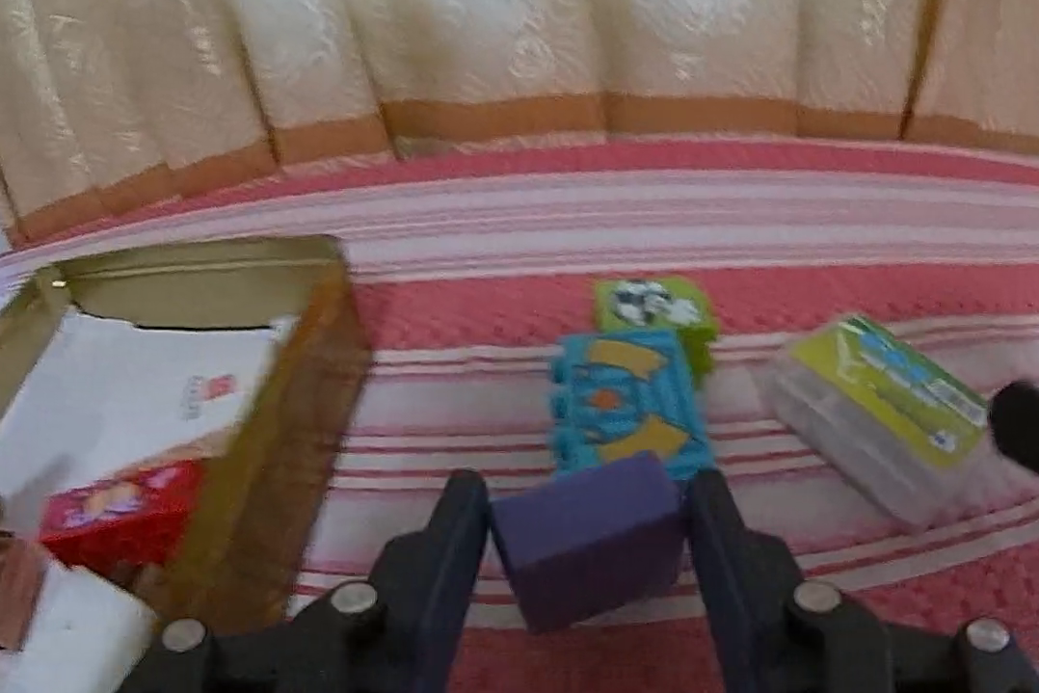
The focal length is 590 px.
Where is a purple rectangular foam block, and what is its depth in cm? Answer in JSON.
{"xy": [593, 542], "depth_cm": 10.8}
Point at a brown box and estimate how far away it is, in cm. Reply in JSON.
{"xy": [240, 554], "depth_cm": 12.4}
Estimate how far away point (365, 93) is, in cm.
37.1
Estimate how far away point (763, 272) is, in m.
0.278
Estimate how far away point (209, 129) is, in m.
0.359
